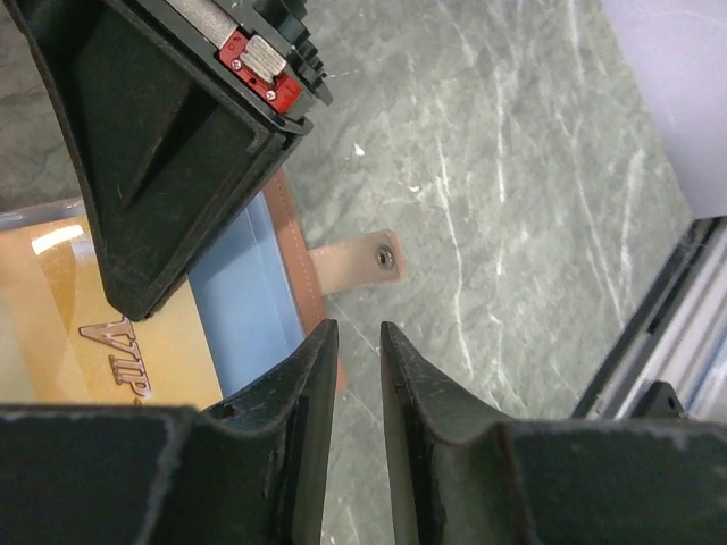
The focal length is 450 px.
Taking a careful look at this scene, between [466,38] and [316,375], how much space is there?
235mm

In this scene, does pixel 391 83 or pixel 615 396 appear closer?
pixel 391 83

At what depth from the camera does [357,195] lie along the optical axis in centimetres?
21.5

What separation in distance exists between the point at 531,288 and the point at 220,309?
0.188 metres

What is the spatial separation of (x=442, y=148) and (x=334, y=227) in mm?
82

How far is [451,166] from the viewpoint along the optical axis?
246mm

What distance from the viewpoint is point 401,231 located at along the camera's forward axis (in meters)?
0.227

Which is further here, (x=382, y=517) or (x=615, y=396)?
(x=615, y=396)

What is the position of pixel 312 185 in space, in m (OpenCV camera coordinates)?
(-0.023, -0.041, 0.204)

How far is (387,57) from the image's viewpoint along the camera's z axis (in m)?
0.229

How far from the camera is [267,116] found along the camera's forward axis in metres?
0.107

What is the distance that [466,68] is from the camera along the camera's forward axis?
0.257 metres

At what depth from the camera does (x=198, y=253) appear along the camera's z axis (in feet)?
0.452

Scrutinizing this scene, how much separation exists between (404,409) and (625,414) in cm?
30.1

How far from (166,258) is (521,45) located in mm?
261

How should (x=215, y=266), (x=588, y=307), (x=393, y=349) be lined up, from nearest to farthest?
(x=393, y=349) < (x=215, y=266) < (x=588, y=307)

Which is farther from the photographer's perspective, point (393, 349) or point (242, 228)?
point (242, 228)

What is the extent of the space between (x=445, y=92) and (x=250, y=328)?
169 millimetres

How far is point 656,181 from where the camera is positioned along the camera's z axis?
355 millimetres

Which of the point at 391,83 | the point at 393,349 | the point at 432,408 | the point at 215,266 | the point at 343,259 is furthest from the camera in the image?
the point at 391,83

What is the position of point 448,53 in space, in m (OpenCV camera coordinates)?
(0.049, -0.125, 0.250)

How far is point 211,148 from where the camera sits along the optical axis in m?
0.123

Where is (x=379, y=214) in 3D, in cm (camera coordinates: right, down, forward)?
(0.9, -3.1, 22.1)
